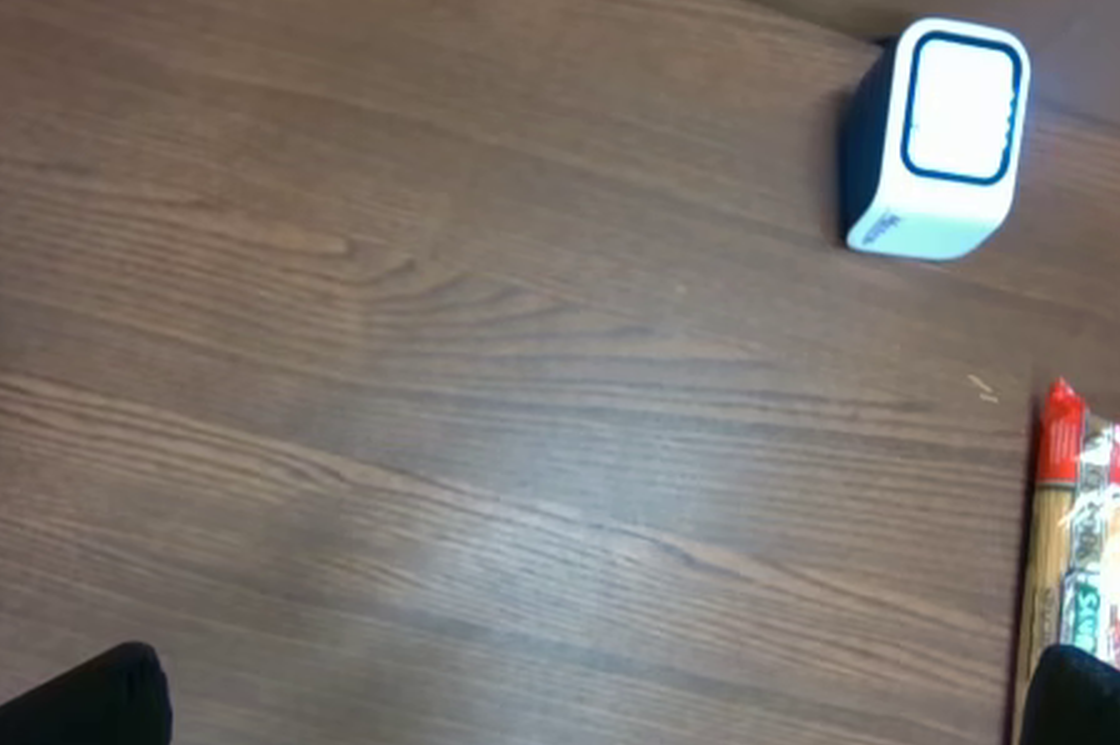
What's the small white barcode scanner's width? ~4.2 inches.
distance camera the small white barcode scanner ~18.8 inches.
